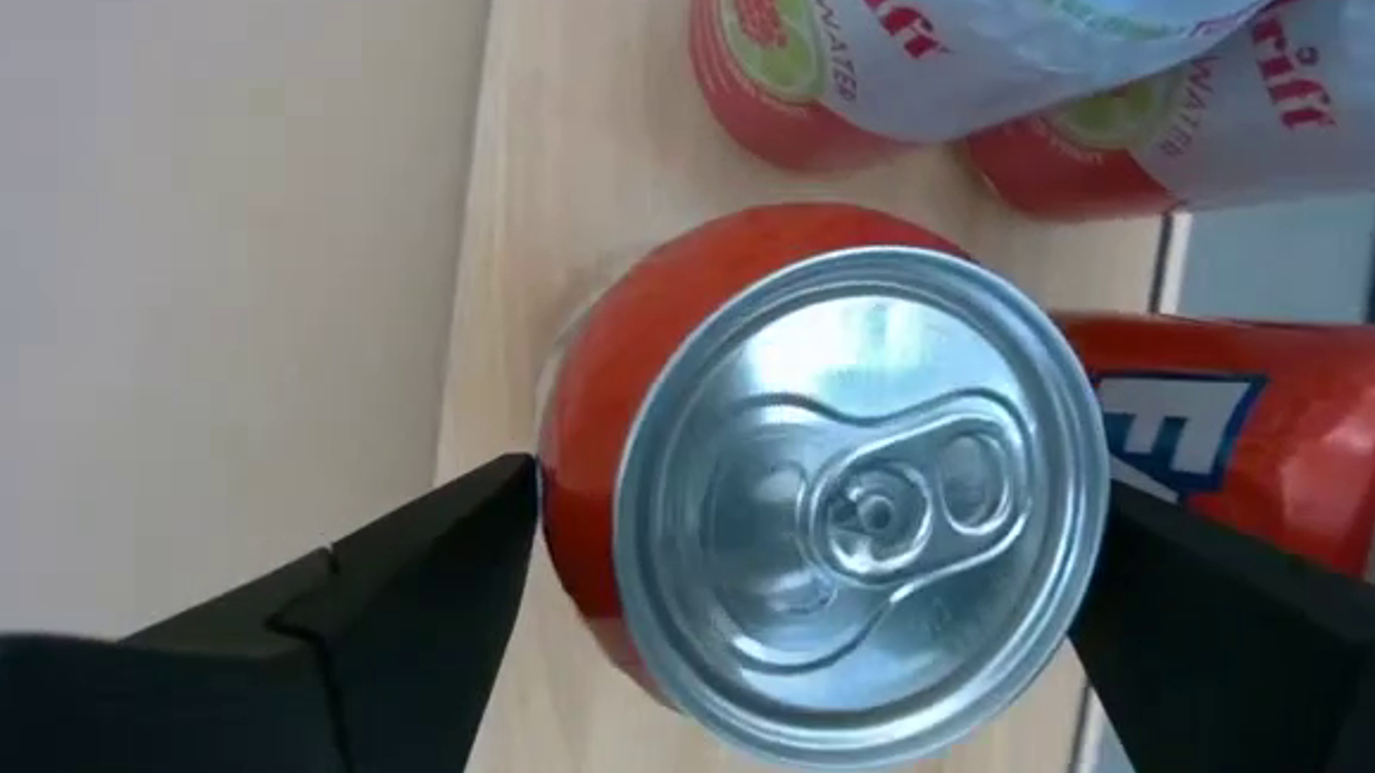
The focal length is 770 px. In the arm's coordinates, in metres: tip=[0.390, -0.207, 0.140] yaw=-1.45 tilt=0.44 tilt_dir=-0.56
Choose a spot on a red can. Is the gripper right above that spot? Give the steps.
Red can: at (859, 498)
Spot straight below the gripper: (787, 488)
Gap right in the image ~ -0.004 m
Gap up in the image ~ 0.006 m
Image right, in the arm's axes = (cos(yaw), sin(yaw)) = (cos(-1.45), sin(-1.45)) = (0.121, -0.993)
Image up, in the arm's axes = (-sin(yaw), cos(yaw)) = (0.993, 0.121)
Move = gap right * image right + gap up * image up = -0.004 * (0.121, -0.993) + 0.006 * (0.993, 0.121) = (0.005, 0.005) m
New position = tip + move = (0.390, -0.207) + (0.005, 0.005) = (0.395, -0.202) m
Distance to move = sqrt(0.005**2 + 0.005**2) = 0.007 m
Lined up (within 0.02 m)? 0.007 < 0.02, so yes
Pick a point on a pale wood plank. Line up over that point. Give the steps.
Pale wood plank: at (515, 165)
Spot straight below the gripper: (787, 488)
Gap right in the image ~ -0.035 m
Gap up in the image ~ 0.064 m
Image right, in the arm's axes = (cos(yaw), sin(yaw)) = (cos(-1.45), sin(-1.45)) = (0.121, -0.993)
Image up, in the arm's axes = (-sin(yaw), cos(yaw)) = (0.993, 0.121)
Move = gap right * image right + gap up * image up = -0.035 * (0.121, -0.993) + 0.064 * (0.993, 0.121) = (0.059, 0.042) m
New position = tip + move = (0.390, -0.207) + (0.059, 0.042) = (0.449, -0.165) m
Distance to move = sqrt(0.059**2 + 0.042**2) = 0.072 m
Lined up already (within 0.02 m)? 0.072 >= 0.02, so no
